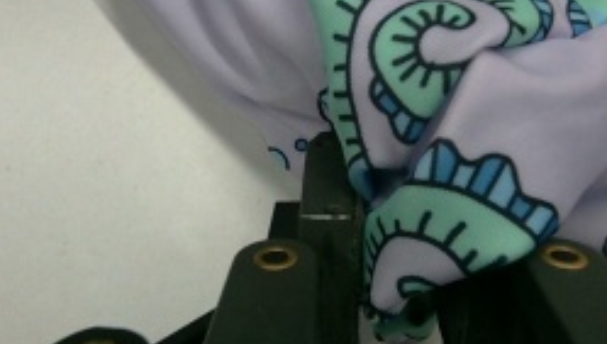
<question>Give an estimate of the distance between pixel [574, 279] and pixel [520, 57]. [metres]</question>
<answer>0.032 m</answer>
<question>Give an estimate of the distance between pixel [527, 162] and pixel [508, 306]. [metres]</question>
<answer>0.022 m</answer>
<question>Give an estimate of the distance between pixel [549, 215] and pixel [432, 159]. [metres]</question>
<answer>0.019 m</answer>
